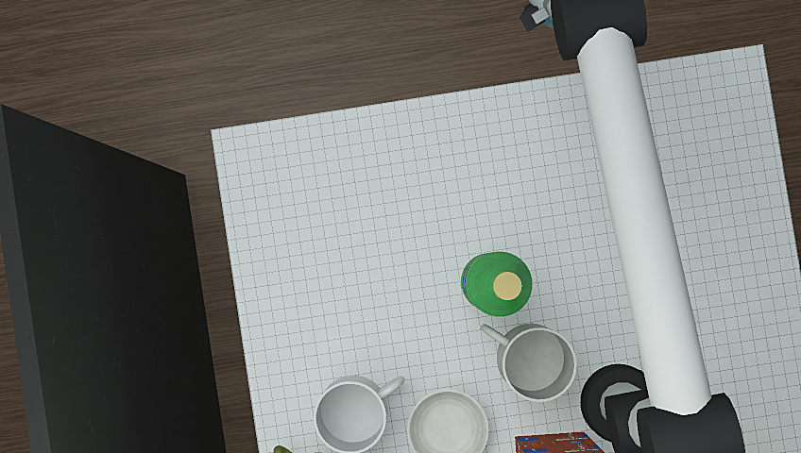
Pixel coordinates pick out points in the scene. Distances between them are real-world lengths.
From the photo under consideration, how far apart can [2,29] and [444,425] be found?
1.203 metres

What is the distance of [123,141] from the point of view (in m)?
2.149

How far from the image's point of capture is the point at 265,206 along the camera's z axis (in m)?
1.536

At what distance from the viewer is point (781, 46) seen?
2139 mm

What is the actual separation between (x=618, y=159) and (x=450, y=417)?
0.513 metres

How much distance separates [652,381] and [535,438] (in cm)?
40.6

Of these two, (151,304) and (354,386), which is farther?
(151,304)

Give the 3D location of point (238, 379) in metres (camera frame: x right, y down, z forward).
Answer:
(-0.299, 0.283, 2.132)

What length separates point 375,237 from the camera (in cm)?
153.2

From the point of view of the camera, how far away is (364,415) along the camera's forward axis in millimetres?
1521

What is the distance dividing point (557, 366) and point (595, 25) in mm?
524

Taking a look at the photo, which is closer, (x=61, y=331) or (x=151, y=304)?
(x=61, y=331)

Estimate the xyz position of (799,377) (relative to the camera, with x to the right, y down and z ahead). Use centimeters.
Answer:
(52.5, 19.9, 151.9)

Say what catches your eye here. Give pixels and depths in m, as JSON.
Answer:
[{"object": "mug", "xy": [535, 360], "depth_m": 1.520}, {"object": "bowl", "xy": [448, 424], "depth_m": 1.519}]

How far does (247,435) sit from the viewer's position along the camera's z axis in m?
2.129

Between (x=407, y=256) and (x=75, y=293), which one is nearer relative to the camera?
(x=75, y=293)

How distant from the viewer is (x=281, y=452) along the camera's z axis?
1483 mm

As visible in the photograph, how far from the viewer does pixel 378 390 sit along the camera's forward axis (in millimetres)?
1489
